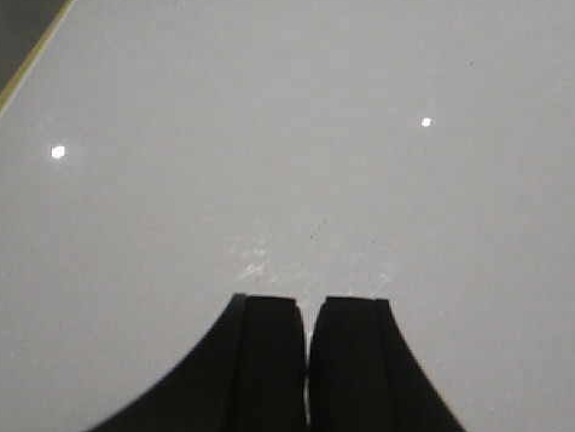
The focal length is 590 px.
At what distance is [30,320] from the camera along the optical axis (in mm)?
418

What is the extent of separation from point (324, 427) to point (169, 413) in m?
0.021

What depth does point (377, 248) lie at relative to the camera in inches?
16.80

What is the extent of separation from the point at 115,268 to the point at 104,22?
0.413 m

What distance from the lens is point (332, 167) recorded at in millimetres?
497

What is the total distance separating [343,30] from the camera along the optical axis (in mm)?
660

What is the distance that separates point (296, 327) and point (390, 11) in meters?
0.640

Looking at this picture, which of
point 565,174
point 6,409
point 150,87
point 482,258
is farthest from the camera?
point 150,87

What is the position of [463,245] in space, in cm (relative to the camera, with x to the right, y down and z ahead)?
(12.6, 2.1, 42.0)

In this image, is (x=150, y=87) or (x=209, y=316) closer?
(x=209, y=316)

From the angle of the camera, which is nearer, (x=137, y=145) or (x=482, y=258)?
(x=482, y=258)

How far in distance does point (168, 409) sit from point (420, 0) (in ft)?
2.274

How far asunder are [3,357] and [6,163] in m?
0.217

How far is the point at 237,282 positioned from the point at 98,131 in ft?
0.807

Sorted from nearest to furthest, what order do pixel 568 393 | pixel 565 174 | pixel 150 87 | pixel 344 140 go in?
pixel 568 393 < pixel 565 174 < pixel 344 140 < pixel 150 87

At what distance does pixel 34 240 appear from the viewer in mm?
474

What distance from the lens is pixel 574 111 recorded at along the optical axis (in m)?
0.513

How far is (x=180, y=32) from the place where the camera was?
0.698 meters

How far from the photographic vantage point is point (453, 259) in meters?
0.412

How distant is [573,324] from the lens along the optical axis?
36.4cm

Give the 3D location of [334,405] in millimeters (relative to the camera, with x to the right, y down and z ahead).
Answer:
(7, 27, 84)

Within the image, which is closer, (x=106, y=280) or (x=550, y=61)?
(x=106, y=280)

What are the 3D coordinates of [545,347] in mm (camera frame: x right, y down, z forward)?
(156, 80, 355)
